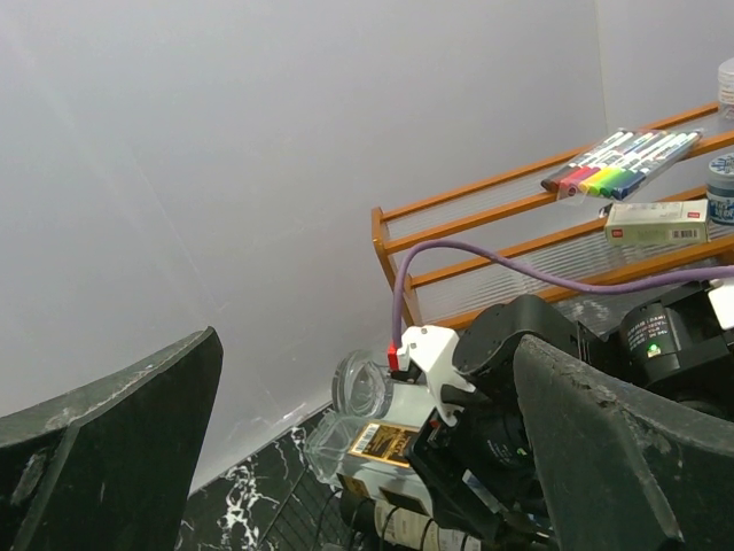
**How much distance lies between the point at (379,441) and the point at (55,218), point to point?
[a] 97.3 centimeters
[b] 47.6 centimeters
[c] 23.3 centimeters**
b

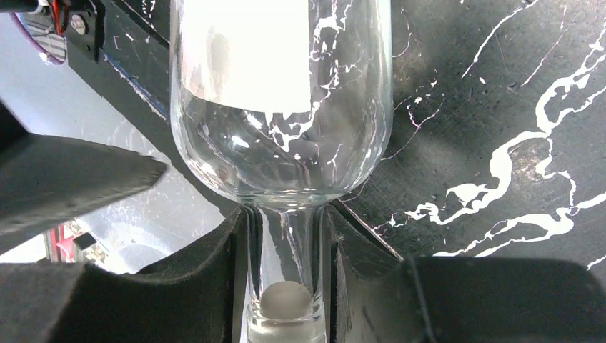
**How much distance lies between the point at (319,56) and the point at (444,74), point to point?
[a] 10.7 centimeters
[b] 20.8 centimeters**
a

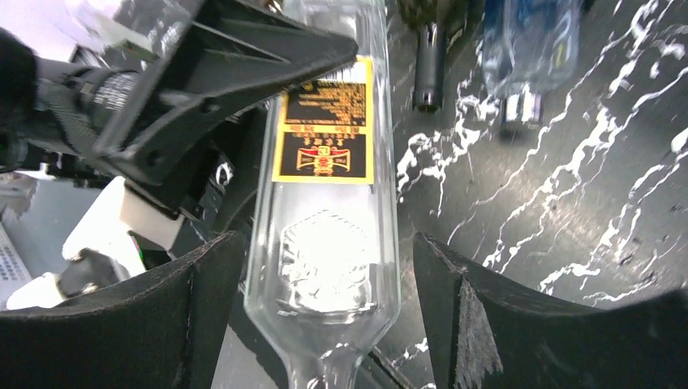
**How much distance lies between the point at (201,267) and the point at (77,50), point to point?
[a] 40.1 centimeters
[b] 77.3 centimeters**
b

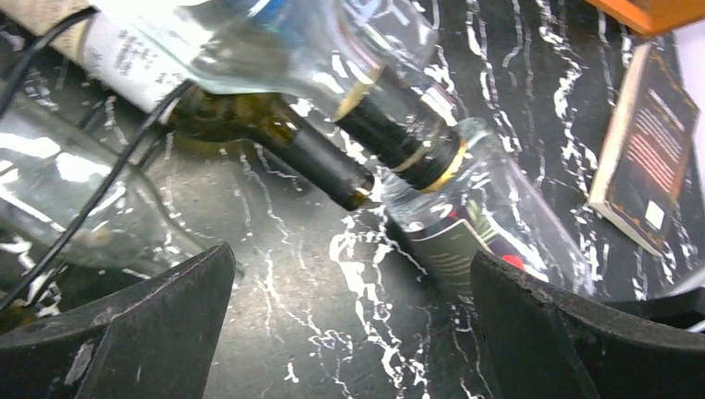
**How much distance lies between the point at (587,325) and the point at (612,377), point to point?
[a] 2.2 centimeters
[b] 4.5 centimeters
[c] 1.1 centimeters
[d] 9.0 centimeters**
c

